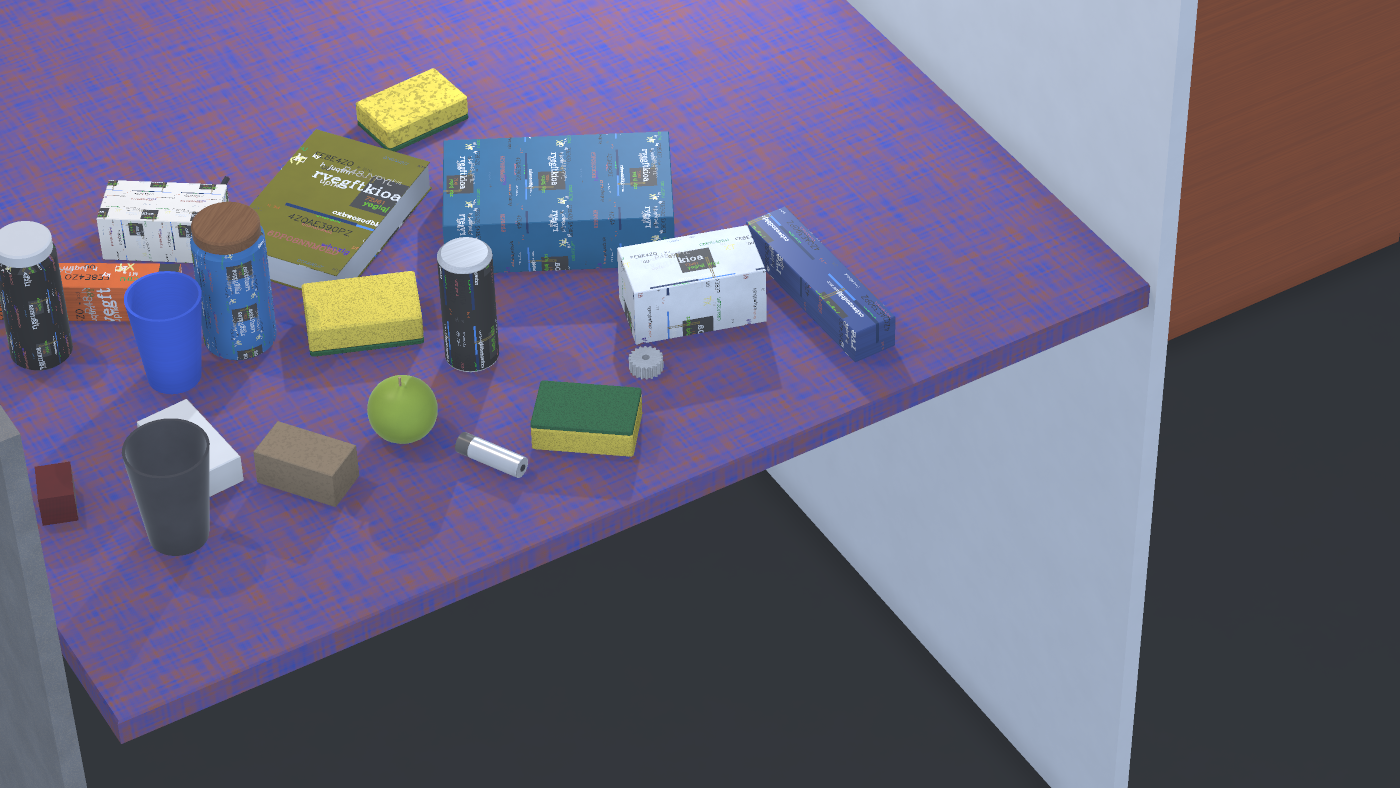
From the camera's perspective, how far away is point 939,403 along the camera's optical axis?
4.27 meters

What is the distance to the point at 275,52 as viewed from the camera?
4.05 meters

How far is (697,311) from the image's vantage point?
3679 mm

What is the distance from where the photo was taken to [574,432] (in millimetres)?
3557

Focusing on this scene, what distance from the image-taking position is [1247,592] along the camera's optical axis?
4608mm

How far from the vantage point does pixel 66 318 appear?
3658 millimetres

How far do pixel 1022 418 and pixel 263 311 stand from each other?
0.90m

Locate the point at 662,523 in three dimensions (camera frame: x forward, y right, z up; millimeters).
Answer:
(4715, -47, -162)

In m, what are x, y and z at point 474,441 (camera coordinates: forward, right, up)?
(3.558, -0.213, -0.045)

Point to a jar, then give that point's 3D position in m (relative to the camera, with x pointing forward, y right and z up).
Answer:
[33,297], at (3.605, -0.639, 0.093)

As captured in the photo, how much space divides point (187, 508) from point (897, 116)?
93.6cm

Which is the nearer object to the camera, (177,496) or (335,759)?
(177,496)

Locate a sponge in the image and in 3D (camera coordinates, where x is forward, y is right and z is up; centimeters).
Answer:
(362,313), at (367.6, -33.0, 7.9)

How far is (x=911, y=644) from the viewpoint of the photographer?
4.55 meters

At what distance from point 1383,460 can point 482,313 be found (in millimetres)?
1596

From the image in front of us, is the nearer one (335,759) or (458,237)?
(458,237)

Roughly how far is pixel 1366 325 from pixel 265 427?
188.6 centimetres

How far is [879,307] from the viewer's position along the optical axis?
366.4 centimetres
